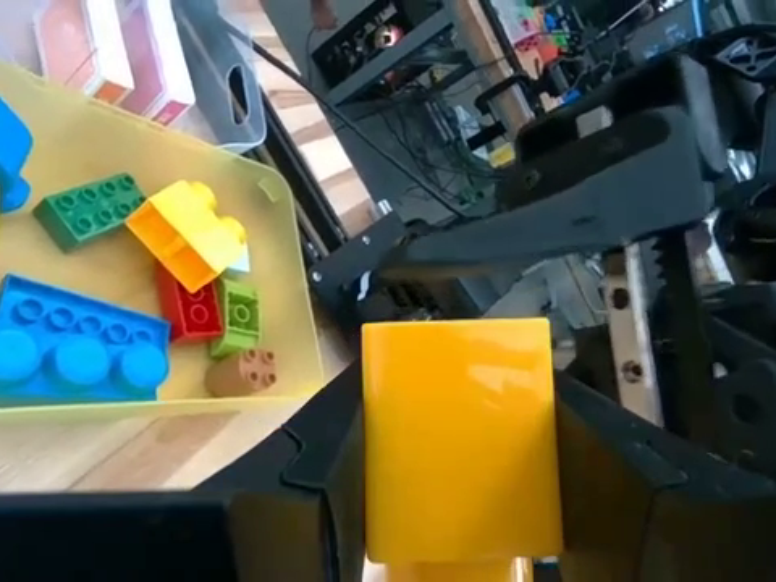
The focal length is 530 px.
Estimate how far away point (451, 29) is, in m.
1.652
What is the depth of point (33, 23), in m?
0.368
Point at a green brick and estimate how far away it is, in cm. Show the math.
Location: (86, 210)
Opposite edges: (46, 231), (135, 184)
Apparent size = sqrt((135 - 46)^2 + (231 - 184)^2) = 101 px
Real size ≈ 6.3 cm
Depth = focal length * real size / apparent size = 530 * 6.3 / 101 = 33.1 cm
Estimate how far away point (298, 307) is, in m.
0.398
